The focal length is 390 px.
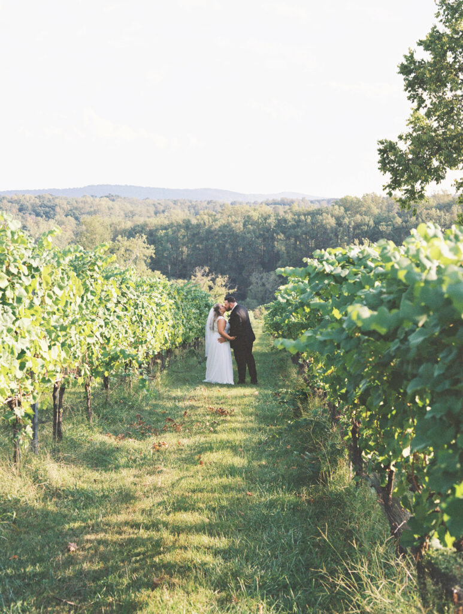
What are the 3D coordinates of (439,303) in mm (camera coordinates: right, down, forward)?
(674, -13, 1265)

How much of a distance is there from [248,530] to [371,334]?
2446mm

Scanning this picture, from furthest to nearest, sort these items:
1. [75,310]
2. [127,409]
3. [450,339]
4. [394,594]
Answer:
[127,409] → [75,310] → [394,594] → [450,339]

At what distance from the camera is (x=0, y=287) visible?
3.52 meters

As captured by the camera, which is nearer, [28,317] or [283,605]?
[283,605]

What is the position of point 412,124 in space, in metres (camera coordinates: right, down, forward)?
(7.02, -7.06, 15.09)

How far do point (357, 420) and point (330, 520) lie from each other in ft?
2.95

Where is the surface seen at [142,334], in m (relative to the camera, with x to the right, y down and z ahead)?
(-1.83, 0.57, 8.03)

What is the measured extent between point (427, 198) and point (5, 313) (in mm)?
16523

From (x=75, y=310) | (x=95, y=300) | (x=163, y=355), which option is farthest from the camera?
(x=163, y=355)

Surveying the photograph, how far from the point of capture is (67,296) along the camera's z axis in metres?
4.56

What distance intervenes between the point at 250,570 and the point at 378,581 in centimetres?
90

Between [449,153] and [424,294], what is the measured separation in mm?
15402

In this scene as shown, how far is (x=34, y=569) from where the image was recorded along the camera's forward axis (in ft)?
9.47

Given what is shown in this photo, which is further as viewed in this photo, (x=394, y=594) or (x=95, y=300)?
(x=95, y=300)

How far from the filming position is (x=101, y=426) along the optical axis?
5.99 m

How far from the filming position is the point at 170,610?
2473mm

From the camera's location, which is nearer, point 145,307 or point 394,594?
point 394,594

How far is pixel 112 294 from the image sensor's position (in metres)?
6.32

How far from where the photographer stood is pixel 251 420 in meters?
6.54

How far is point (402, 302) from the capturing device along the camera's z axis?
1.39 m

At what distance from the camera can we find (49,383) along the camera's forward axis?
14.1ft

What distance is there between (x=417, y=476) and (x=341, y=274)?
4.21 feet
